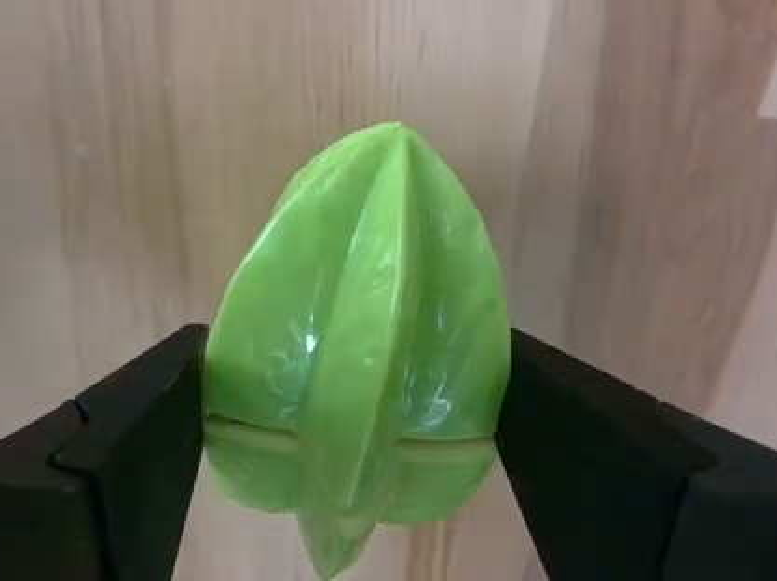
need the TCP aimed at the green star fruit near (x=358, y=337), camera frame up or down? Reply in plain English.
=> Move the hand up.
At what distance from the camera does the green star fruit near (x=358, y=337) appear? (in cm) Reply in plain English.
=> The depth is 9 cm.
